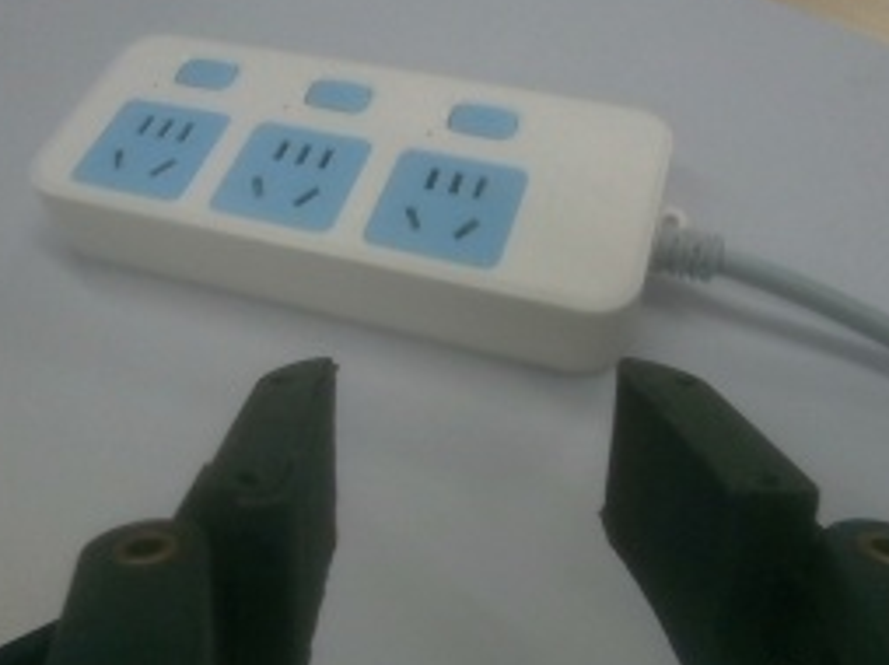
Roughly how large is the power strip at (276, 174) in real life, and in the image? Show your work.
Actual size ≈ 16.4 cm
Edges: (60, 131), (647, 249)
Apparent size = √((647 - 60)² + (249 - 131)²) = 599 px
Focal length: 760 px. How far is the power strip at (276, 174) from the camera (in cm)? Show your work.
Depth = focal length · actual size / apparent size = 760 · 16.4 / 599 = 20.8 cm
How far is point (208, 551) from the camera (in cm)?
6.8
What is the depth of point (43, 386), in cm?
20.5
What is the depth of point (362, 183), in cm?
19.7
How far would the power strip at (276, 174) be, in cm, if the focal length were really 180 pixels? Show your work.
Depth = focal length · actual size / apparent size = 180 · 16.4 / 599 = 4.9 cm
